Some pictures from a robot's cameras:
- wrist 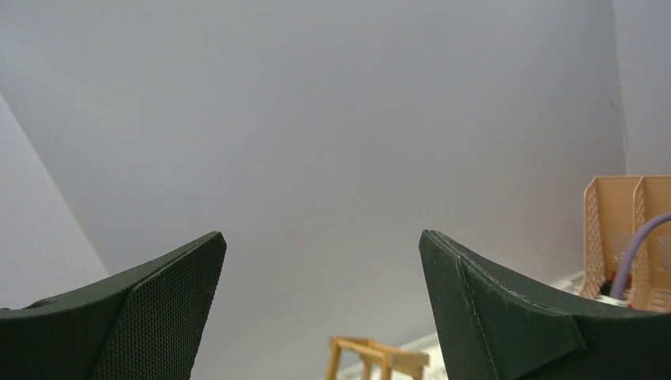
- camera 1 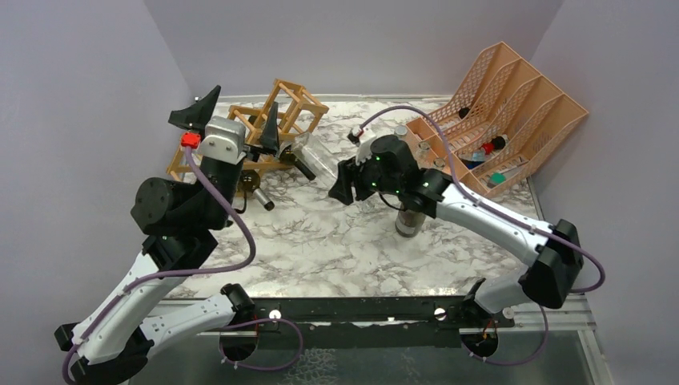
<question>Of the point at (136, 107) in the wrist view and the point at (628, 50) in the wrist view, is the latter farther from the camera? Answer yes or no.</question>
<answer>Yes</answer>
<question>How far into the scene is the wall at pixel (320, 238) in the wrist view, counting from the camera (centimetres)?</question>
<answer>74.3</answer>
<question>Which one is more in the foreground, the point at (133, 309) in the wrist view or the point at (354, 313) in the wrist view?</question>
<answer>point at (133, 309) in the wrist view</answer>
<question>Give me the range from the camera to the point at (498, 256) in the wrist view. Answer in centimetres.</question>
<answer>81.1</answer>
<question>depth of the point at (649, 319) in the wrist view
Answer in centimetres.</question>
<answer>4.4</answer>
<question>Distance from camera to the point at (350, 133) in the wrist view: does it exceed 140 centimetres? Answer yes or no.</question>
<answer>No</answer>
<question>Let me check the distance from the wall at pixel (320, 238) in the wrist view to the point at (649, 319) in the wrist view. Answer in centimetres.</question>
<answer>70.9</answer>
